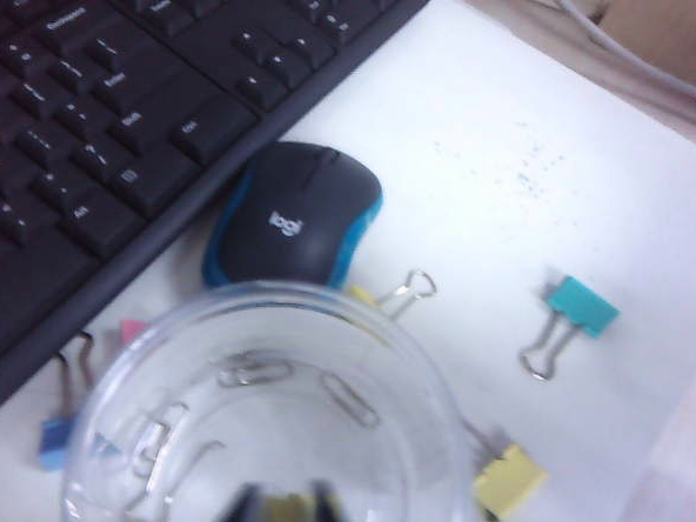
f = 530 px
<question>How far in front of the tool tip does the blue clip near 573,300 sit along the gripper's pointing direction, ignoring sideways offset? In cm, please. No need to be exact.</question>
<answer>14 cm</answer>
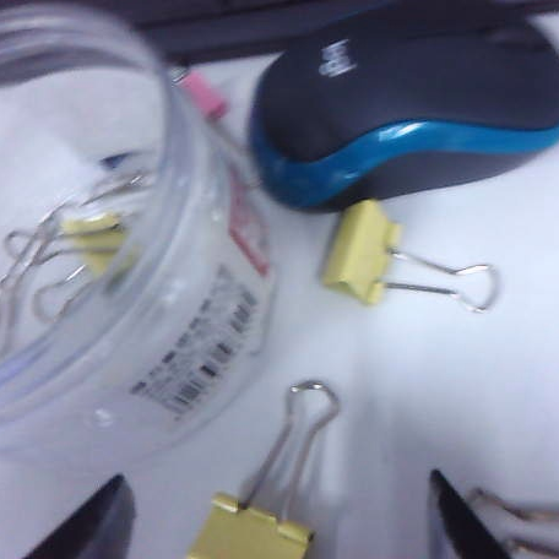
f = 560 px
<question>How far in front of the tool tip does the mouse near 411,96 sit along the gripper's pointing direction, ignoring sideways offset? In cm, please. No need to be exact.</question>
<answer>9 cm</answer>
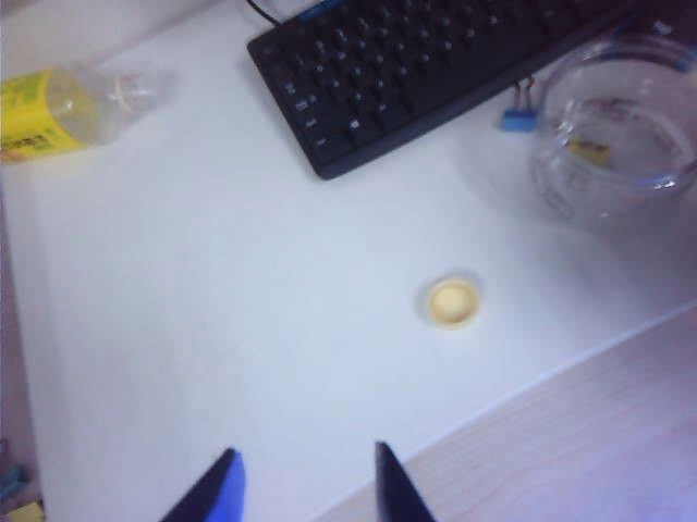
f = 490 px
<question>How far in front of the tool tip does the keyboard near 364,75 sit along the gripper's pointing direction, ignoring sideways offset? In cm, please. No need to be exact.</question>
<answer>33 cm</answer>
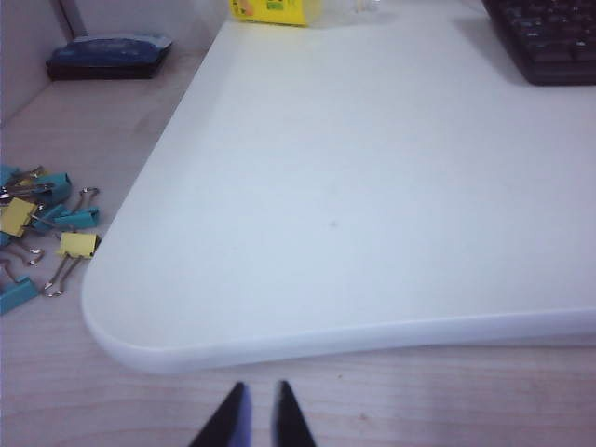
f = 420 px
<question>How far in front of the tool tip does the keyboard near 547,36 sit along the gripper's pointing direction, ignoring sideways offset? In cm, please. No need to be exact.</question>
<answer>29 cm</answer>
